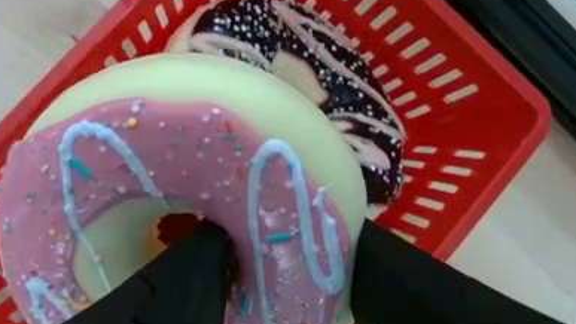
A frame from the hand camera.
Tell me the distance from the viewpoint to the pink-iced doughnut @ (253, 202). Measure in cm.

8.8 centimetres

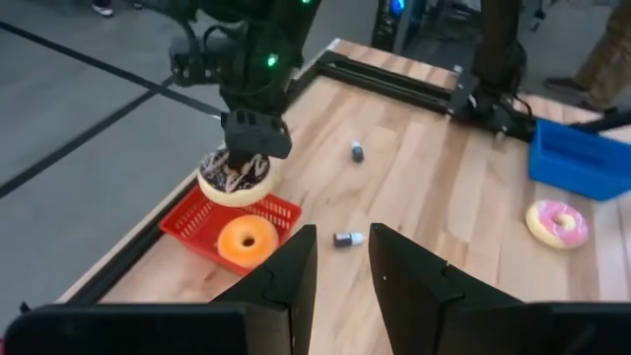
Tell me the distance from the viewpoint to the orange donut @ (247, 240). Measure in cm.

44.1 centimetres

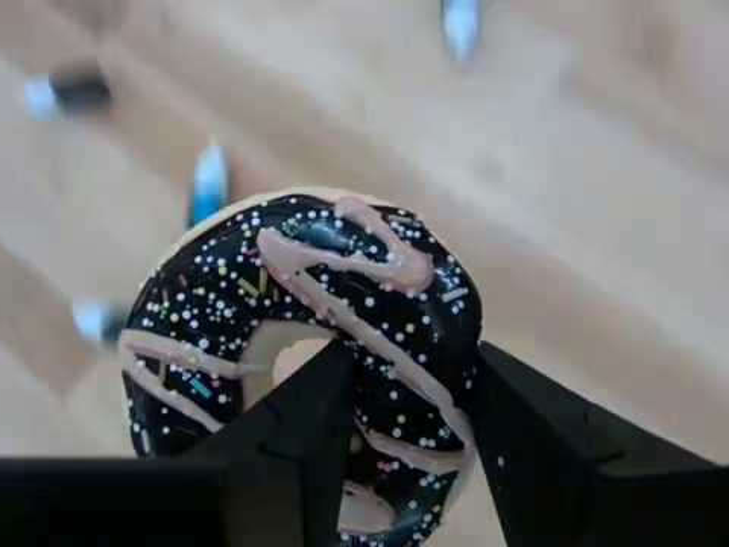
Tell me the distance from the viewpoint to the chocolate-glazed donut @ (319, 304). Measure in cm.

9.9 centimetres

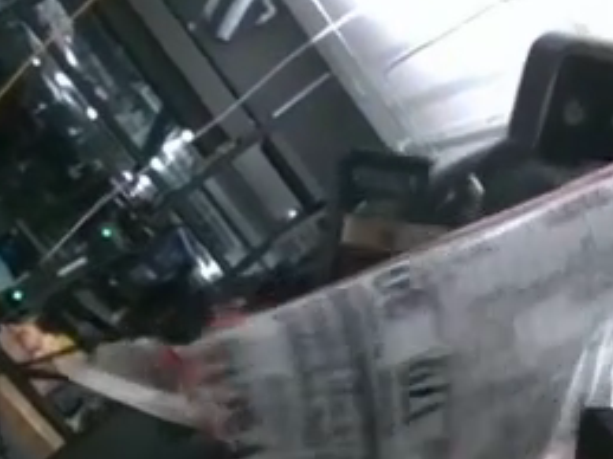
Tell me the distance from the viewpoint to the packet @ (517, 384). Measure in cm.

10.8 centimetres

